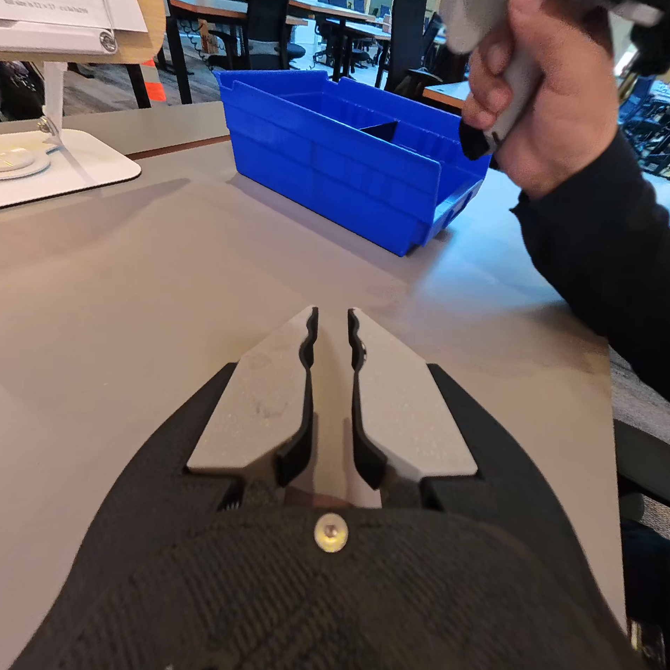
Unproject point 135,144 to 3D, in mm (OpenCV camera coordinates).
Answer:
(-281, -269, 398)

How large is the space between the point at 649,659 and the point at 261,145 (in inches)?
21.84

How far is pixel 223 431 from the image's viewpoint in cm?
7.2

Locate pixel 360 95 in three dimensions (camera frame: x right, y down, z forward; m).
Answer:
(0.039, -0.358, 0.424)

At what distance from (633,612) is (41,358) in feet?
1.57

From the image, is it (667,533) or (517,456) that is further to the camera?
(667,533)

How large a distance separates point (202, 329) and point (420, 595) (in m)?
0.21

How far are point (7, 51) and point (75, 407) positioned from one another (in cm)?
27.4

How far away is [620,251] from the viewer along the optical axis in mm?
230

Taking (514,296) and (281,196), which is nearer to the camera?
(514,296)

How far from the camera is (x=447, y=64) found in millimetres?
1727

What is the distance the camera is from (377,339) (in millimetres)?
107

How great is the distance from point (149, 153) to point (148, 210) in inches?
6.03

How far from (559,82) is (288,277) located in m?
0.23

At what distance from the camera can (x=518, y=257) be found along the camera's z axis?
36.9cm

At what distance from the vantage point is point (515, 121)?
21.3cm

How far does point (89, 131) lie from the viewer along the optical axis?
0.40 meters

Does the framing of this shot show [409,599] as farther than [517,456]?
No

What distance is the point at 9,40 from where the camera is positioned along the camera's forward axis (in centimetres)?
20.1

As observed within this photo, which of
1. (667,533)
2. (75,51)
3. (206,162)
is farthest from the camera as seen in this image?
(667,533)

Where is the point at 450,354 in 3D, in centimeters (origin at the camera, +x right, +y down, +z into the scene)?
(9.8, 1.7, 24.1)

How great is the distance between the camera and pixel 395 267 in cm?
31.0

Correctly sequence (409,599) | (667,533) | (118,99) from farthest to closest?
(118,99)
(667,533)
(409,599)
